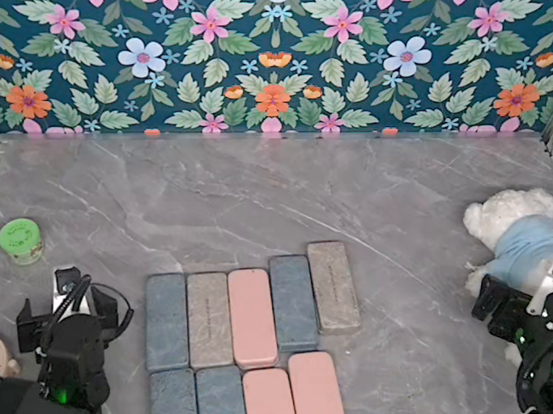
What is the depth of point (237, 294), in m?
0.961
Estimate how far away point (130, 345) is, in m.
0.944
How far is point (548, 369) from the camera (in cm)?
68.7
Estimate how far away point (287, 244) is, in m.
1.053
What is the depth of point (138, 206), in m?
1.116
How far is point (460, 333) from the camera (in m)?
0.950
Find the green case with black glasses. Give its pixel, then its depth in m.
(334, 297), 0.959 m
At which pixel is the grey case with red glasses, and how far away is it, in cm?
(166, 322), 93.0 cm
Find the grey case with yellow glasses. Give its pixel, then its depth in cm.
(221, 394), 85.8 cm
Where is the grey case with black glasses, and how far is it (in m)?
(208, 293), 0.960 m
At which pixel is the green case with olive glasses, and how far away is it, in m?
(292, 301), 0.948 m
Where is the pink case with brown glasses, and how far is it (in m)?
(251, 302), 0.954 m
